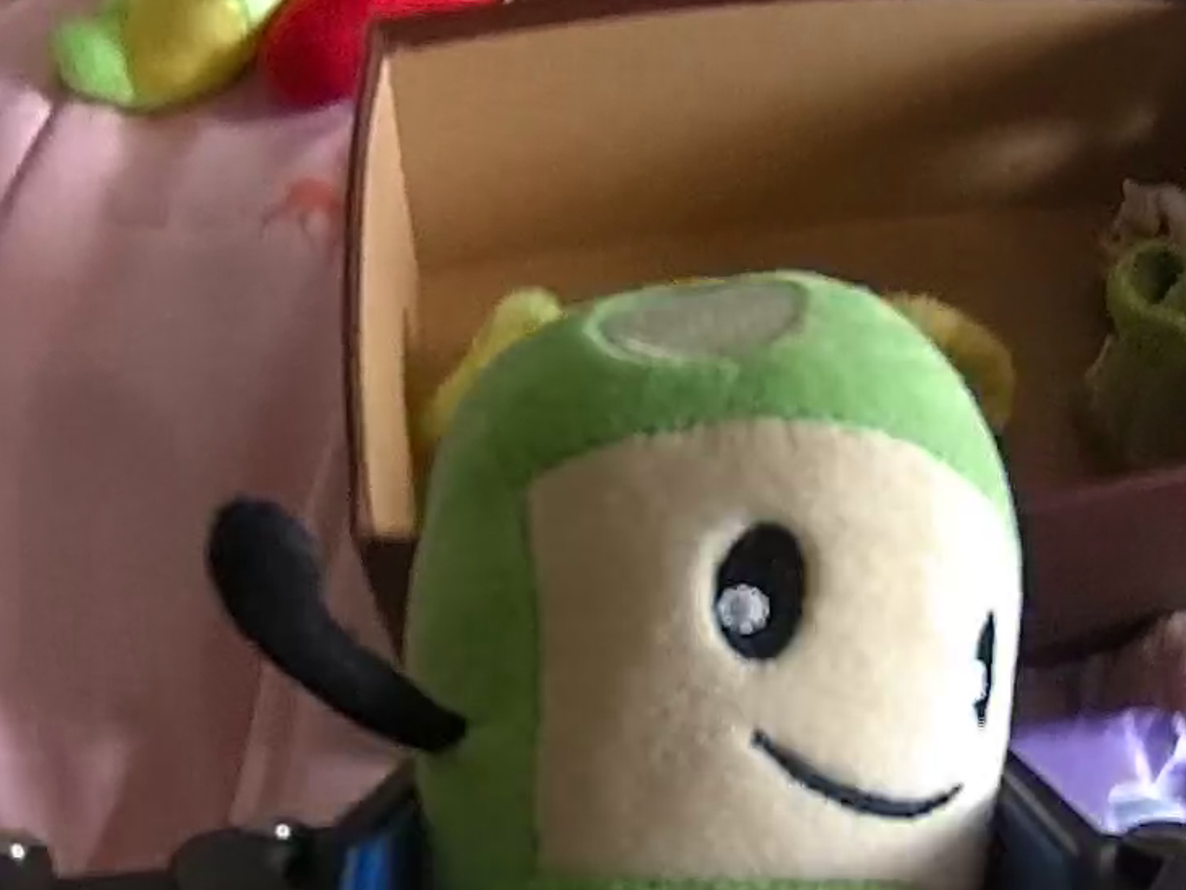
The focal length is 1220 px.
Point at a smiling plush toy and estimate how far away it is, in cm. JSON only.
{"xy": [719, 565], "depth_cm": 11.1}
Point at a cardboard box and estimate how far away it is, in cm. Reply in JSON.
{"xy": [946, 132], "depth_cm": 43.7}
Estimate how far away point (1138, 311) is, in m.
0.342
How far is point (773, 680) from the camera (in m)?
0.107
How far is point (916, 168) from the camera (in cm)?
44.6
